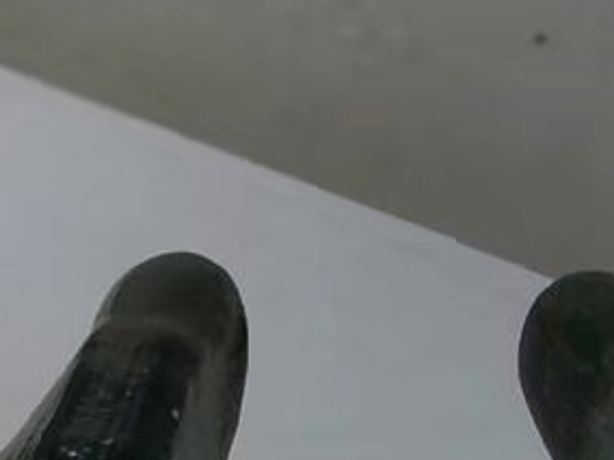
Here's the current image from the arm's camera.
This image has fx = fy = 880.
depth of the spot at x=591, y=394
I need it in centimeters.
8.5 centimeters.
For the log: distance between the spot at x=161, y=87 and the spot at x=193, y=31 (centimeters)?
6.5 centimeters.
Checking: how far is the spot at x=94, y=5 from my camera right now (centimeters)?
85.8 centimeters.
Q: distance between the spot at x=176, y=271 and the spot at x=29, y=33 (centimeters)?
86.8 centimeters.
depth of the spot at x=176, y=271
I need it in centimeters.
9.5 centimeters.
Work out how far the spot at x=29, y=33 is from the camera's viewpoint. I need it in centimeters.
89.5 centimeters.
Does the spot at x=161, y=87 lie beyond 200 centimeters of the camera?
No.
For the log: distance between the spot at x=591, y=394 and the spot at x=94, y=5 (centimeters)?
84.2 centimeters.
